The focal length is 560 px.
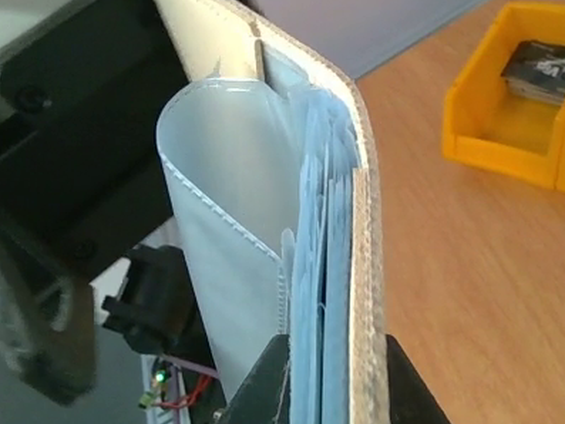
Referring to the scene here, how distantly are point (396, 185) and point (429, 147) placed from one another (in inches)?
2.28

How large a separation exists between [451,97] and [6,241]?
46.3 cm

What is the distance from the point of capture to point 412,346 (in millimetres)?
507

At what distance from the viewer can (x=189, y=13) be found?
0.454 feet

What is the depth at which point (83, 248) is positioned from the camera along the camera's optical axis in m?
0.177

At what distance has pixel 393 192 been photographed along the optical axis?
0.603m

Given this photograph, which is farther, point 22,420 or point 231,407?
point 22,420

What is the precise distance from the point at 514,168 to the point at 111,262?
1.398 ft

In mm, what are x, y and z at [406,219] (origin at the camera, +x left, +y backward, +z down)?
(-129, -578, 8)

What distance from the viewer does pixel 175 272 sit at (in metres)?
0.516

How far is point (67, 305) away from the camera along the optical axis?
0.141 meters

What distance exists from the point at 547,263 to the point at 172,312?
332mm

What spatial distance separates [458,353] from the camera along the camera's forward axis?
1.584 feet

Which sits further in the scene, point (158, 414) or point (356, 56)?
point (356, 56)

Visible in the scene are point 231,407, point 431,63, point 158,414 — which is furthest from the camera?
point 431,63

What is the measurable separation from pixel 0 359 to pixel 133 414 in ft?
0.838

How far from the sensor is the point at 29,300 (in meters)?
0.115

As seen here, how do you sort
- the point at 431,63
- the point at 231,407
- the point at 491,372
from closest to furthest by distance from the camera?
the point at 231,407 < the point at 491,372 < the point at 431,63

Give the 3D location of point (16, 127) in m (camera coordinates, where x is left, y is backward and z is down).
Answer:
(0.074, -0.160, -0.024)

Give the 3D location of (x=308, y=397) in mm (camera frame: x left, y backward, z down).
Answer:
(-3, -69, 22)

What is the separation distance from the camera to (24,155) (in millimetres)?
157
